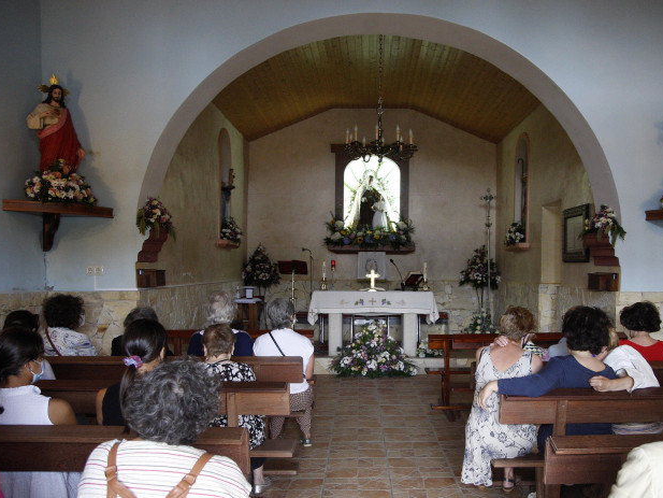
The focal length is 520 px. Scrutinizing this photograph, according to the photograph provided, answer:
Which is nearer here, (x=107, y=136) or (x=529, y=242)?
(x=107, y=136)

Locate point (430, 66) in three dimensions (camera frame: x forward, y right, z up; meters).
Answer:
(7.88, 1.52, 2.80)

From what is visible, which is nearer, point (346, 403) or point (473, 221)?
point (346, 403)

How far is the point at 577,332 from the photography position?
271 cm

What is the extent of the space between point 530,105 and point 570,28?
10.0 feet

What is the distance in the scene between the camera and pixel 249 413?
2688 mm

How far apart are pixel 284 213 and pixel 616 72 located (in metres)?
6.90

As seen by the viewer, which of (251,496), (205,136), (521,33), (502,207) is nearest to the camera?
(251,496)

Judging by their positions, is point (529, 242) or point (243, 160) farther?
point (243, 160)

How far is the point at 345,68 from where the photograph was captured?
8.30 meters

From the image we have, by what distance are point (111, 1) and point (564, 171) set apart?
18.9 ft

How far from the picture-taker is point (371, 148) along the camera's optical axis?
24.3ft

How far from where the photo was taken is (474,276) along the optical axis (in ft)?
32.5

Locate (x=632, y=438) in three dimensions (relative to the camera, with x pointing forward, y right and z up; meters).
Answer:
(1.98, 1.17, -0.74)

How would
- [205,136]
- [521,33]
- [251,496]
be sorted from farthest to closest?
1. [205,136]
2. [521,33]
3. [251,496]

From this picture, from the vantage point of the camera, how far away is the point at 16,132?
4.50 m

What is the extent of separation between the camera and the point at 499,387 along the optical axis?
8.55ft

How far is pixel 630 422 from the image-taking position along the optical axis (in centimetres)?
251

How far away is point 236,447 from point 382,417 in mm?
3145

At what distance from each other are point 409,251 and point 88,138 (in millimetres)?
6597

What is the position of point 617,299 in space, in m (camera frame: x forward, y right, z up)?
(4.96, 2.79, -0.49)

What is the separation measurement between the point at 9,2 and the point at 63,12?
1.91ft

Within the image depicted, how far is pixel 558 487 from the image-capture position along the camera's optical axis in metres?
2.47
